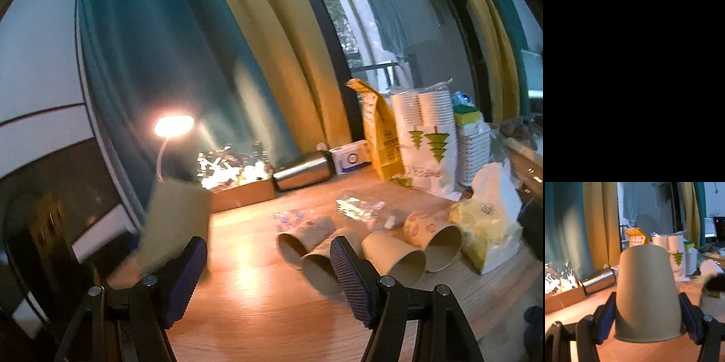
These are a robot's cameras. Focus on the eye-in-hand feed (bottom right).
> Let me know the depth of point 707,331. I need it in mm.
It's about 63 mm away.
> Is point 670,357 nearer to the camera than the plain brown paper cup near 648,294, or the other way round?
The plain brown paper cup near 648,294 is closer to the camera.
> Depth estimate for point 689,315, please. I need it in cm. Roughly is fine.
Its depth is about 8 cm.
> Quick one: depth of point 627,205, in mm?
Maybe 1612 mm.
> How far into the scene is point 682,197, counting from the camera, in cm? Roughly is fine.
Somewhere near 111 cm.
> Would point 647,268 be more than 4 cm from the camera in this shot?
Yes.
